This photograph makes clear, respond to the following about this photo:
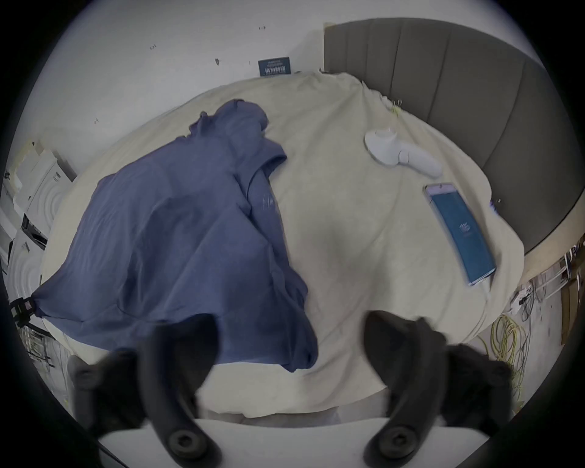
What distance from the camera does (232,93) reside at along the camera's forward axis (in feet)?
1.630

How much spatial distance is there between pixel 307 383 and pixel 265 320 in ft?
0.226

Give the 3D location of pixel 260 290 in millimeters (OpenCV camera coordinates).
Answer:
(-29, 50, 149)

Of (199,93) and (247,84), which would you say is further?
(199,93)

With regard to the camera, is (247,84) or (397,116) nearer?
(397,116)

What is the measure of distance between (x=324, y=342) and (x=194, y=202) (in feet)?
0.755

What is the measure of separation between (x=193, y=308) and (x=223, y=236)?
0.082 m

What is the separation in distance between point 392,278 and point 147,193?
0.397 m

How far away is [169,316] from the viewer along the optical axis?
0.141 metres

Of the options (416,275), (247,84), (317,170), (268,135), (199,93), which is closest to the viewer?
(416,275)

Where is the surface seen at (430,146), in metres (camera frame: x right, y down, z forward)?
(0.248, -0.159, 0.220)

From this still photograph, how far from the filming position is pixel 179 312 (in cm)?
14.4

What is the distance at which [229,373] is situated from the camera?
0.395 feet

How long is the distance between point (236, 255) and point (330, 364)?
135mm

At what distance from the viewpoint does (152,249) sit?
179mm

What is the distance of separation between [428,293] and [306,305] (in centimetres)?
12.5

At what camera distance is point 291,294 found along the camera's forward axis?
144 millimetres

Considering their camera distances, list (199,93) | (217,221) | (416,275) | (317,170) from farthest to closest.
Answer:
(199,93)
(317,170)
(217,221)
(416,275)

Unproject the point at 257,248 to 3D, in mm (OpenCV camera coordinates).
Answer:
(-34, 13, 167)

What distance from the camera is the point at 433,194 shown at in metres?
0.187

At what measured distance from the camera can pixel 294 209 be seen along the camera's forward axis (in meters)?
0.195

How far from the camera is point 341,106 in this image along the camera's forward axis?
0.309m
